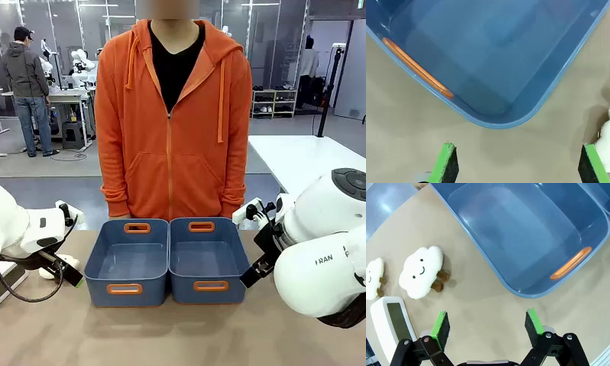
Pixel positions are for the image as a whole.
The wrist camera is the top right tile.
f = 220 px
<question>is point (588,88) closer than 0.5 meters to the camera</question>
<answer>Yes.</answer>
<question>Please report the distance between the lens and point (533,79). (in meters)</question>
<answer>Somewhere near 0.237 meters.</answer>
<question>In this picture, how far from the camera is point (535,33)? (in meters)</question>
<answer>0.258 meters from the camera.</answer>
